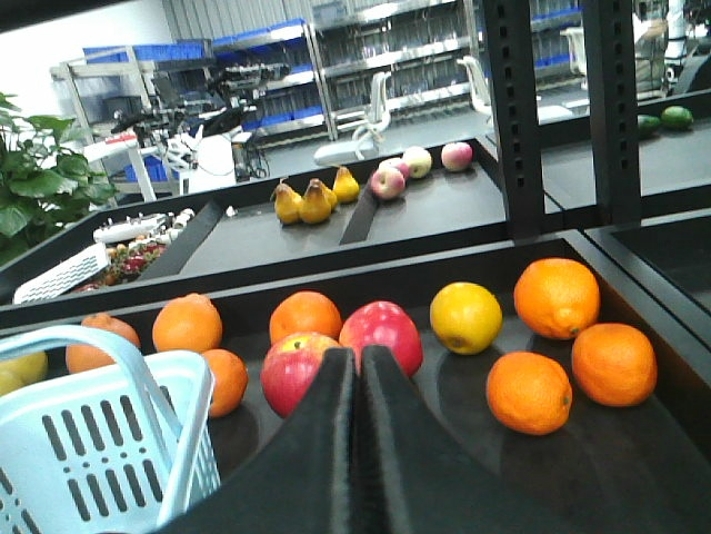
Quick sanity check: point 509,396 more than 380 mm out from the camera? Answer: yes
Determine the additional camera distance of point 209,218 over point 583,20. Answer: approximately 803 mm
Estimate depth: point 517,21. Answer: approximately 696 mm
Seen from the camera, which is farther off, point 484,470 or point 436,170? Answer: point 436,170
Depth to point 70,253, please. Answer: approximately 1508 mm
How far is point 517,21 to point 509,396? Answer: approximately 469 mm
